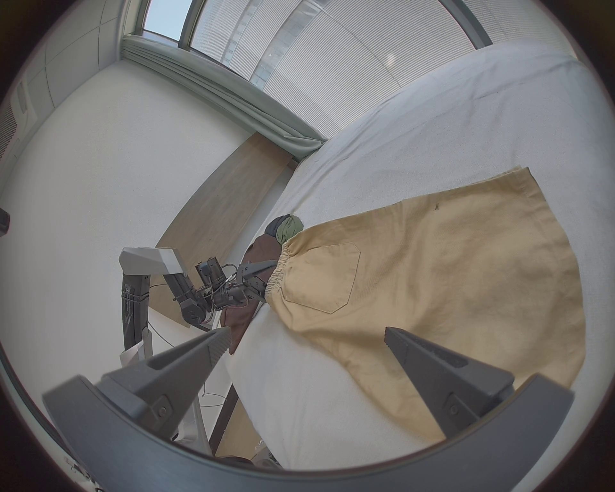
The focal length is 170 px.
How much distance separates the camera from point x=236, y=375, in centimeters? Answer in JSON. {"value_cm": 36.0}
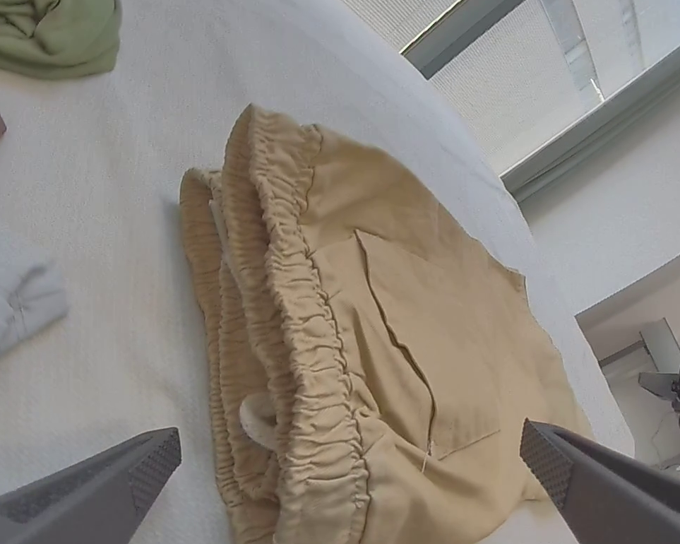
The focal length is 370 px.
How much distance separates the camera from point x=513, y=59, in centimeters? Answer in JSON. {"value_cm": 136.6}
